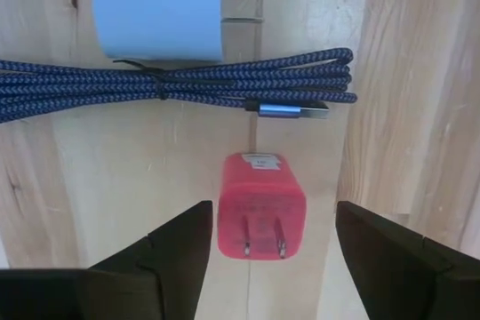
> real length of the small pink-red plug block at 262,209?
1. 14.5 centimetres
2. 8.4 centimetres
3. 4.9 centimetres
3
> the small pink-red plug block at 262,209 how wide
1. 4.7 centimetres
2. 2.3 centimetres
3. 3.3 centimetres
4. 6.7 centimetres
3
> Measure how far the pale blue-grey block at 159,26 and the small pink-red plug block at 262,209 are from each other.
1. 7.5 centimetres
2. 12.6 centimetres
1
